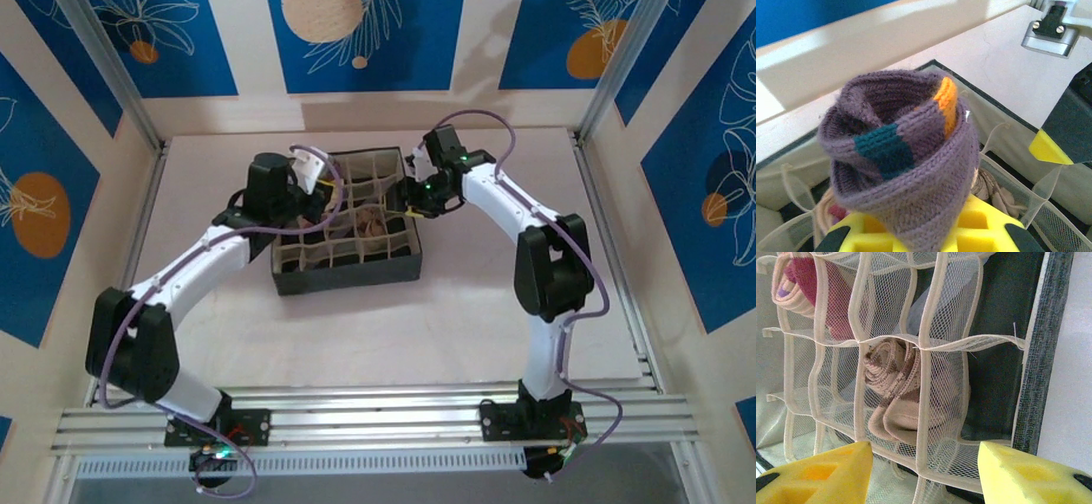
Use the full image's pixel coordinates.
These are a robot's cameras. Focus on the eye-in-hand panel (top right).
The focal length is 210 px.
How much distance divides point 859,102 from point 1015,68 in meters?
0.473

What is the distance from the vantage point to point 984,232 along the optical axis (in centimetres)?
5.9

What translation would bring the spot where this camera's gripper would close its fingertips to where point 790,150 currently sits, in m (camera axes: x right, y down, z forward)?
(-0.164, -0.005, 0.154)

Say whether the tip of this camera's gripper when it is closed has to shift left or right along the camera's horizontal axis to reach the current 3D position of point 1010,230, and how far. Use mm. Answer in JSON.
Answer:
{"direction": "right", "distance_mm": 24}

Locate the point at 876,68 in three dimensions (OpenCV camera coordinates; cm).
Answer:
(-11.3, -13.4, 48.8)

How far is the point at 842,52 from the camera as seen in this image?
1.359 ft

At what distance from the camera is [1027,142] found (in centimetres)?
28.6

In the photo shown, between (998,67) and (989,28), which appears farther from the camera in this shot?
(989,28)

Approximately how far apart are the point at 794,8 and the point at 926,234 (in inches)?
15.78

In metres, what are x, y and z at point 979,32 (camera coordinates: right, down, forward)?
(0.148, -0.250, 0.553)

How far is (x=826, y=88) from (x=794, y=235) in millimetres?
308

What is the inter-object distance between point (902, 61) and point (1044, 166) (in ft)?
1.207

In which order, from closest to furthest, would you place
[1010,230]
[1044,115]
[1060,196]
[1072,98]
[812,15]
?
[1010,230], [1072,98], [1060,196], [812,15], [1044,115]

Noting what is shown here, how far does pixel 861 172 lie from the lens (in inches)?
2.24

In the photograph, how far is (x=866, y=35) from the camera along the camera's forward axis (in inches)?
16.54

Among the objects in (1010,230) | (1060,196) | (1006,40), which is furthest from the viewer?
(1006,40)

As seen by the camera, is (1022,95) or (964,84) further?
(1022,95)

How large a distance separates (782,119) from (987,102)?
0.384 meters

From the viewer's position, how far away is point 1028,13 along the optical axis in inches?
23.82

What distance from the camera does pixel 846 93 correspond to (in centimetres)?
6.4

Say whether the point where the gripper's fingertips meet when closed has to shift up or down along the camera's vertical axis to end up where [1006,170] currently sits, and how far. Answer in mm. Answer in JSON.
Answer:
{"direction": "down", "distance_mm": 36}

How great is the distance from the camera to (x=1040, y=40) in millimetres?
180

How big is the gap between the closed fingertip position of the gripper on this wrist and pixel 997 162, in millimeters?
266

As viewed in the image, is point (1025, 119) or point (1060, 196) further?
point (1025, 119)

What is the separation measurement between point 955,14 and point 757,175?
0.516 meters

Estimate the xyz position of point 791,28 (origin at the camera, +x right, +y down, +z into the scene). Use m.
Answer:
(-0.220, -0.161, 0.338)

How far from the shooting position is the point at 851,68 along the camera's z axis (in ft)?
1.481
